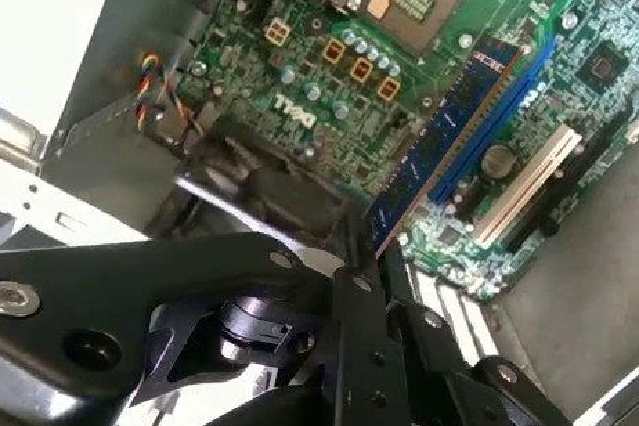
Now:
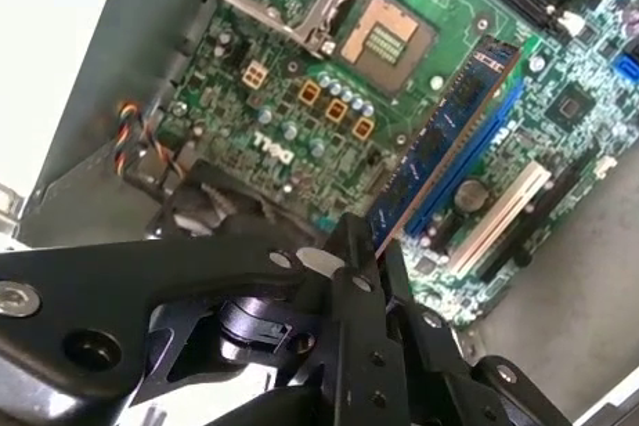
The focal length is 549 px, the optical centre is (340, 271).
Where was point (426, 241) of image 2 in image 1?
[451, 208]
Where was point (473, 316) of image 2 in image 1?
[497, 289]
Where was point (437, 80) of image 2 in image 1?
[466, 39]
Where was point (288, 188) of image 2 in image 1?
[310, 152]
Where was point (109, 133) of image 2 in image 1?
[130, 84]
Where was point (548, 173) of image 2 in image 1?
[579, 136]
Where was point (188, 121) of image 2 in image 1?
[208, 81]
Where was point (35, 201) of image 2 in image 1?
[57, 141]
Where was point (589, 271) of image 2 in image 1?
[623, 237]
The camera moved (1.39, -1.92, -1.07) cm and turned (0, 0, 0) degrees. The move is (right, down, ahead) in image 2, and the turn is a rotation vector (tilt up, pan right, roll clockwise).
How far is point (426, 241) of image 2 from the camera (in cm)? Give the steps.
Same point in image 1: (451, 208)
Lens distortion: small
With the camera's turn undone = (451, 208) rotated by (0, 0, 0) degrees = (451, 208)
Shift in y = 208 - 241 = -33 px
Pixels from centre = 208 - 271 = -63 px
Depth = (focal length * move down - pixels from centre * move ahead) / shift = (549 * (-1.92) - (-63) * (-1.07)) / (-33) = (-1054.08 - 67.41) / (-33) = -1121.49 / (-33) = 34.0 cm
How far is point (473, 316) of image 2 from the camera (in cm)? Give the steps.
Same point in image 1: (497, 289)
Lens distortion: small
With the camera's turn undone = (497, 289) rotated by (0, 0, 0) degrees = (497, 289)
Shift in y = 289 - 316 = -27 px
Pixels from centre = 289 - 271 = 18 px
Depth = (focal length * move down - pixels from centre * move ahead) / shift = (549 * (-1.92) - 18 * (-1.07)) / (-27) = (-1054.08 - (-19.26)) / (-27) = -1034.82 / (-27) = 38.3 cm
